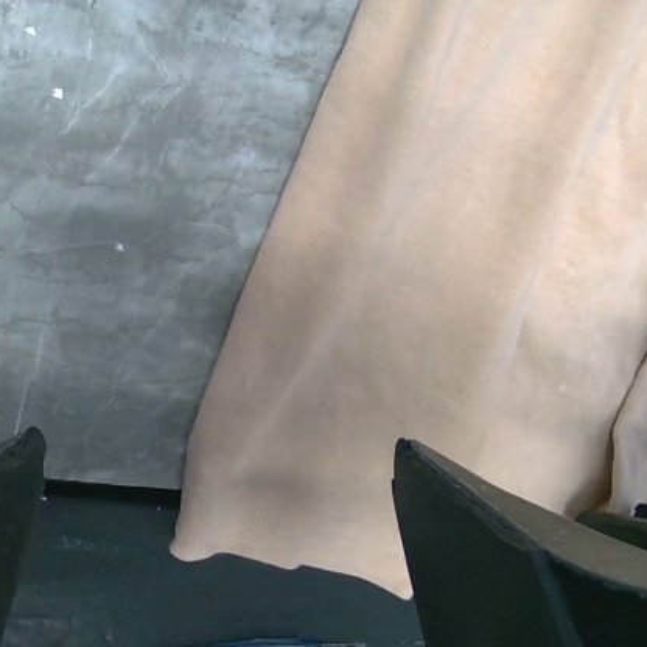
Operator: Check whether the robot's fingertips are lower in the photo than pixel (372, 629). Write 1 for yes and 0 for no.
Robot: 0
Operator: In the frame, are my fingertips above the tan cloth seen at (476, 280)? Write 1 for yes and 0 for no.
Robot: 0
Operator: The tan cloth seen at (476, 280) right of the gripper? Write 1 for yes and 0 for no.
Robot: 1
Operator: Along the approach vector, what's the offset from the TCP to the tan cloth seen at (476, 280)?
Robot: 9.3 cm
